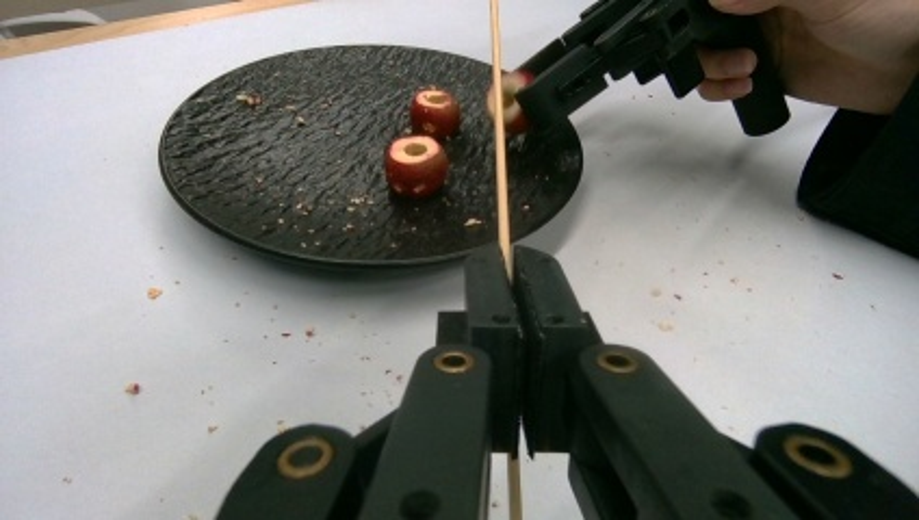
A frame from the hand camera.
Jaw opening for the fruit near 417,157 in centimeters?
About 2.8 cm
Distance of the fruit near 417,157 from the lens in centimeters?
About 21.6 cm
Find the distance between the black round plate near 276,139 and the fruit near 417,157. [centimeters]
About 8.6 cm
